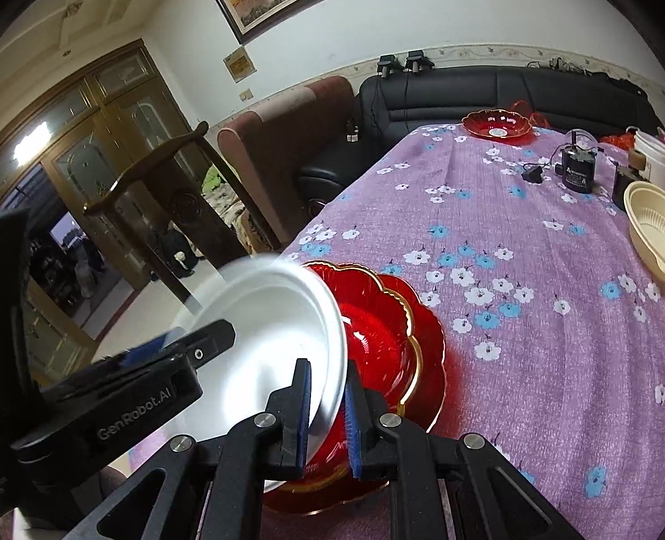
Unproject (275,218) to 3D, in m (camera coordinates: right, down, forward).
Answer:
(-0.300, -0.274, 1.413)

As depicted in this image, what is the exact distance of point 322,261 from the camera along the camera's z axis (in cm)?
22.7

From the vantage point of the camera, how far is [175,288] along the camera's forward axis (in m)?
0.618

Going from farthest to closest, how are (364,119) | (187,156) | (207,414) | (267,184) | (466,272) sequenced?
(187,156)
(364,119)
(267,184)
(466,272)
(207,414)

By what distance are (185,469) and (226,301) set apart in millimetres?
130

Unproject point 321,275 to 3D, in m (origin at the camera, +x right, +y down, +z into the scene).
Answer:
(-0.008, 0.004, 0.206)

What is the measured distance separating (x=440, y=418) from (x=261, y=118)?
4.427 feet

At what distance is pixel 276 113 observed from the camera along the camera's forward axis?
1.194 m

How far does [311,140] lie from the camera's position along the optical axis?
140.6 centimetres

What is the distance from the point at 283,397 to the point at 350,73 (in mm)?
2020

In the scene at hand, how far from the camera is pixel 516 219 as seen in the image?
0.910ft

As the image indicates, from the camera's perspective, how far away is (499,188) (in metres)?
0.336

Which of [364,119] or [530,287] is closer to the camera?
[530,287]

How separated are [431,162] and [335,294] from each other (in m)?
0.369

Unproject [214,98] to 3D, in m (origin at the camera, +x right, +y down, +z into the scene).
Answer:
(-1.184, -1.815, 2.251)

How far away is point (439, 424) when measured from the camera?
161 mm

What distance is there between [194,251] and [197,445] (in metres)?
2.500

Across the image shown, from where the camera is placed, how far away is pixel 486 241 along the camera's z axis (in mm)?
272

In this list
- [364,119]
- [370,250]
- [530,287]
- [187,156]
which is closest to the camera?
[530,287]

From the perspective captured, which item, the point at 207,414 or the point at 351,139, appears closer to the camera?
the point at 207,414

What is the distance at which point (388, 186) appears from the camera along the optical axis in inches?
16.43

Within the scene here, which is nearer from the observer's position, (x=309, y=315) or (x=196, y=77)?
(x=309, y=315)

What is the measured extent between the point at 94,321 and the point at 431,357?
401.6cm
